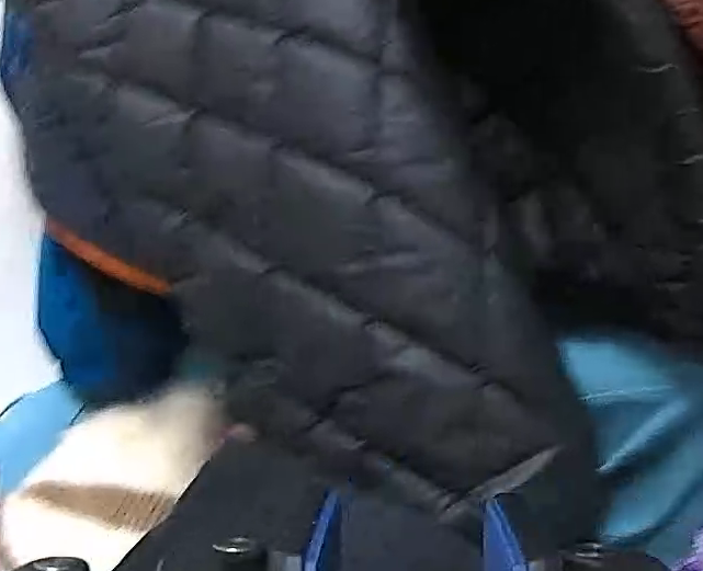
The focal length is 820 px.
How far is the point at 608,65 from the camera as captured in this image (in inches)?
8.09

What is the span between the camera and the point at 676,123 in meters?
0.194

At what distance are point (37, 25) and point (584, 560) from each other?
32.1cm

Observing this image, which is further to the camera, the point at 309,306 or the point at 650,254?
the point at 309,306

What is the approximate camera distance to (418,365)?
24.8 centimetres

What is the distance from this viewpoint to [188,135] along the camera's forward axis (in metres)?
0.290

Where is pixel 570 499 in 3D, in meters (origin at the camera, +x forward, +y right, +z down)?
(0.235, 0.066, 0.064)

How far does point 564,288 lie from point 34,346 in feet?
1.438

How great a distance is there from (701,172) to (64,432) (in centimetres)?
39.7

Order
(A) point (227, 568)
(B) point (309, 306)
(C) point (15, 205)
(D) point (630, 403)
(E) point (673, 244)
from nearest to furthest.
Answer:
(A) point (227, 568), (E) point (673, 244), (D) point (630, 403), (B) point (309, 306), (C) point (15, 205)

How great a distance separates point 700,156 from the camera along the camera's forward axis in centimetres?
19.3

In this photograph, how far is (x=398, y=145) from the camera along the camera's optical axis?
9.90 inches

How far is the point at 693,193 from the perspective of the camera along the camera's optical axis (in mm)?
198

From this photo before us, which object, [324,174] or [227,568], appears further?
[324,174]

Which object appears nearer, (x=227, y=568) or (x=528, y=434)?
(x=227, y=568)

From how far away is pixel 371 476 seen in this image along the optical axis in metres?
0.257

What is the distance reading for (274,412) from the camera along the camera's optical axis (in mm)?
282

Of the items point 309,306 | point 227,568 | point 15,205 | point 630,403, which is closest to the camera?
point 227,568

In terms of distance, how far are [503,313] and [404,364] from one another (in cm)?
3.4

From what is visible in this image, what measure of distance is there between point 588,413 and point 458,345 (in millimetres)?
46

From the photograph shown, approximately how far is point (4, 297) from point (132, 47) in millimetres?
332

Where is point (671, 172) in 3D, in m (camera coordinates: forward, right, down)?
(0.201, 0.083, -0.030)

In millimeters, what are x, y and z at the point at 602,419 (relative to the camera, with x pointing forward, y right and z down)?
(241, 77, 41)
